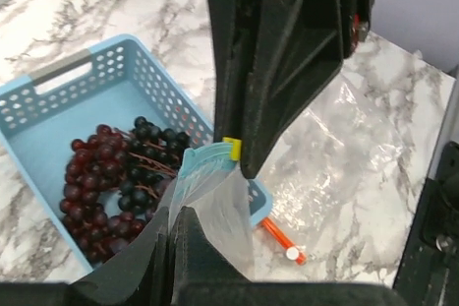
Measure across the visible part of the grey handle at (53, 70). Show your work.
Actual size ≈ 7.6 cm
Edges: (33, 79), (90, 54)
Size in the image = √((90 − 33)² + (79 − 54)²) = 62 px
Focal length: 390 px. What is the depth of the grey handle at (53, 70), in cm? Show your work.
Depth = focal length × actual size ÷ size in the image = 390 × 7.6 ÷ 62 = 47.8 cm
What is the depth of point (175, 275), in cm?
8.4
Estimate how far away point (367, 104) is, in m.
0.64
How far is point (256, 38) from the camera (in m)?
0.17
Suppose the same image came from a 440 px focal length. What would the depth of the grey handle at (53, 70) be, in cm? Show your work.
Depth = focal length × actual size ÷ size in the image = 440 × 7.6 ÷ 62 = 53.9 cm
